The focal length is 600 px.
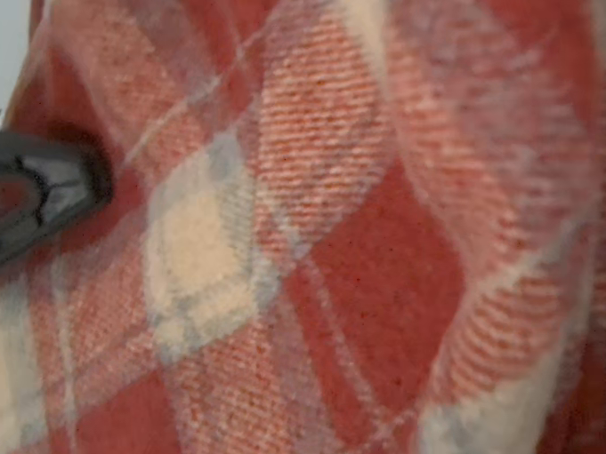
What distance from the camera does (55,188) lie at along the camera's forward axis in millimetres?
184

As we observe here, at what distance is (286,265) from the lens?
0.449ft

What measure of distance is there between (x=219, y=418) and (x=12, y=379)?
0.321 feet

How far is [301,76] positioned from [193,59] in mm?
38

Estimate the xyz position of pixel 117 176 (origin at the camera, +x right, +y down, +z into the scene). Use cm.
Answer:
(-4.8, -1.4, 18.2)

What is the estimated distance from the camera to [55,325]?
205 millimetres

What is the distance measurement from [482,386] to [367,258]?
4.7 centimetres

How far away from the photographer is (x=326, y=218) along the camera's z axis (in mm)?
126

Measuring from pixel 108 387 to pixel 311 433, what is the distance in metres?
0.074

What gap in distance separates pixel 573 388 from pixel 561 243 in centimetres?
2.2

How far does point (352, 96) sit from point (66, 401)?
13.4cm

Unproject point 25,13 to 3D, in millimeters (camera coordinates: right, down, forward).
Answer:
(-119, -91, 304)

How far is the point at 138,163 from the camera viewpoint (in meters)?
0.174

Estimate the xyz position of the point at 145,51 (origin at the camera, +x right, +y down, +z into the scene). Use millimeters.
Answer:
(-37, -42, 164)

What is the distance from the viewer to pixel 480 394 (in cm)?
7.7

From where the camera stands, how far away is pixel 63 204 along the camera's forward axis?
0.609ft

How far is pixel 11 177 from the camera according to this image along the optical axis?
0.598ft

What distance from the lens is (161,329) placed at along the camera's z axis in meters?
0.169
